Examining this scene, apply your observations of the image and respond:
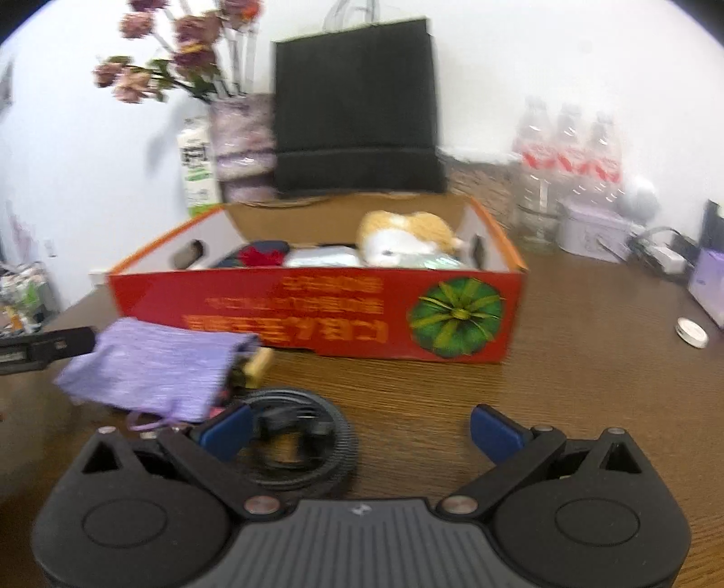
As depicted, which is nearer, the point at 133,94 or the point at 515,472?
the point at 515,472

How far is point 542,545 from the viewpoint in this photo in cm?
4.1

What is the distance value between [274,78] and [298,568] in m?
0.586

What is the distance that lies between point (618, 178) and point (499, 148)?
0.702 ft

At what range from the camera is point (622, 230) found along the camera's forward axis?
36.4 cm

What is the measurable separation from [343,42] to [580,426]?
1.781ft

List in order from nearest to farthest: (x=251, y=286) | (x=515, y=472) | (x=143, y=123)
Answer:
(x=515, y=472)
(x=251, y=286)
(x=143, y=123)

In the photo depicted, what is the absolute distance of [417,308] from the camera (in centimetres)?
20.6

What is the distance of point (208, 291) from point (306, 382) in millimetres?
96

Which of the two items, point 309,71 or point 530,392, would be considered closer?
point 530,392

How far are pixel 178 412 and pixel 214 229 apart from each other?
30.1cm

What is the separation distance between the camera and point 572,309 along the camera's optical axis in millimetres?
284

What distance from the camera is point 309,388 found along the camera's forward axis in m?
0.217

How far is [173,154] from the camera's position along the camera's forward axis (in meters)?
0.648

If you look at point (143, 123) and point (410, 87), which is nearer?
point (410, 87)

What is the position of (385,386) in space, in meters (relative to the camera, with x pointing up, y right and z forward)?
(-0.038, 0.015, 0.217)

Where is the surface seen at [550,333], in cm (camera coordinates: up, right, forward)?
(-0.5, 15.9, 25.5)

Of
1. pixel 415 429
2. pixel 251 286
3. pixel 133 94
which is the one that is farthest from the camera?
pixel 133 94

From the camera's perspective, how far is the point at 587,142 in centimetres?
39.7

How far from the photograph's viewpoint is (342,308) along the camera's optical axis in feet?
0.703

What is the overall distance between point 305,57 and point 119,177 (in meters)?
0.710

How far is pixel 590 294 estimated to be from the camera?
1.012ft

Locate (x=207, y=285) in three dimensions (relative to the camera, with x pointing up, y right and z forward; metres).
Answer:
(0.029, -0.110, 0.219)
